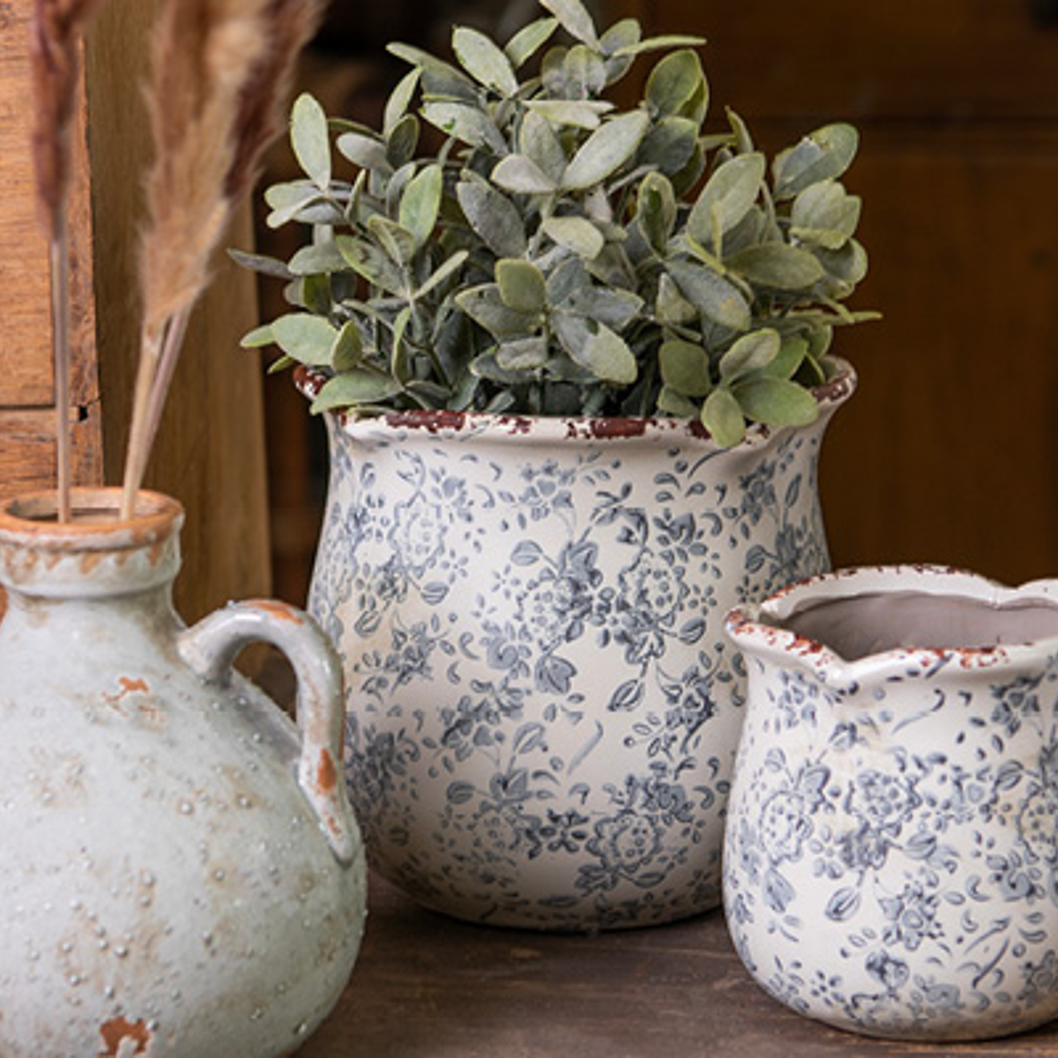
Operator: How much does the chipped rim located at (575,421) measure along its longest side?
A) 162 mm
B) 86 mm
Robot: A) 162 mm
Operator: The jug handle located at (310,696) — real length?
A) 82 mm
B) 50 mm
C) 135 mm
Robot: A) 82 mm
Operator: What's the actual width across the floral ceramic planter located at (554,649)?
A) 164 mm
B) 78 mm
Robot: A) 164 mm
